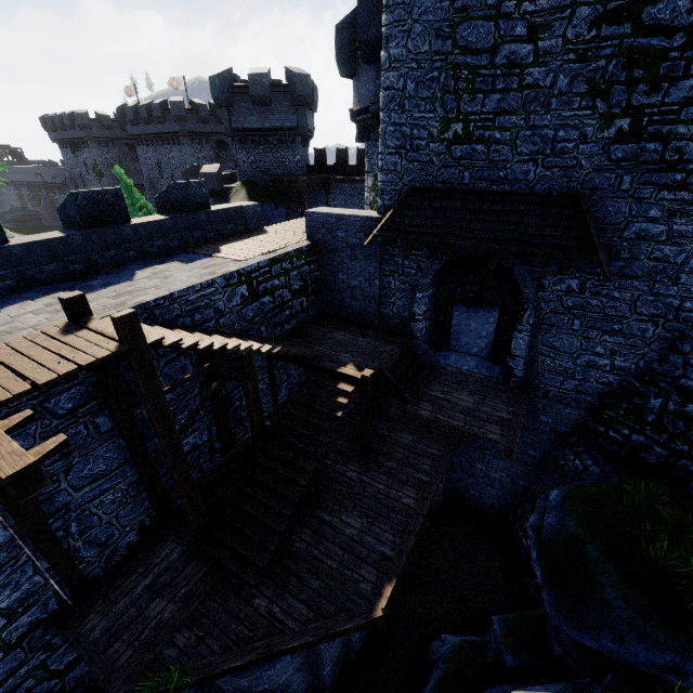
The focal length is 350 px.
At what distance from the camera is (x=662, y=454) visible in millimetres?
8695

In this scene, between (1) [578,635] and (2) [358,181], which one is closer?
(1) [578,635]

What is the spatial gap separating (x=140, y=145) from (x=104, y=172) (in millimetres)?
11657

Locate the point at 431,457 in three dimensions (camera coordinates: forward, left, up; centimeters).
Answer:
(1141, -280, -365)

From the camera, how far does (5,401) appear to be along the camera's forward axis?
443cm

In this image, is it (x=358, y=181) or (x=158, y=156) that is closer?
(x=358, y=181)

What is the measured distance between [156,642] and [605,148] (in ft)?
46.9

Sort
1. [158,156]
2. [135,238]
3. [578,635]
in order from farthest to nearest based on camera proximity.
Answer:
[158,156] > [135,238] > [578,635]

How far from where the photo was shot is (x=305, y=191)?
25734 millimetres

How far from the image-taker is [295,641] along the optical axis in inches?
283

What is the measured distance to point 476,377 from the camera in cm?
1135

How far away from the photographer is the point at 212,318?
934cm

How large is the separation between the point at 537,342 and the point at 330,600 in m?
8.71

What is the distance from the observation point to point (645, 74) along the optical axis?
6.91 meters

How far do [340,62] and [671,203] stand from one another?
14393mm

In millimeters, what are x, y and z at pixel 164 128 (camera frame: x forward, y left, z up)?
(39031, 20552, 24577)

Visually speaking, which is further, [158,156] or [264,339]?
[158,156]

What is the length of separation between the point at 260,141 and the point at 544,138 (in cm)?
2358

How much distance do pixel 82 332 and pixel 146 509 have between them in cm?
540

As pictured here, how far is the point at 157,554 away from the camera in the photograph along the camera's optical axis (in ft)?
28.8

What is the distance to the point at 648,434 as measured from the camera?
29.5 ft

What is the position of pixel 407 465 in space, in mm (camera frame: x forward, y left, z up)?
(11148, -1968, -3815)

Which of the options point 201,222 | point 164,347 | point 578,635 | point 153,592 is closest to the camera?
point 164,347
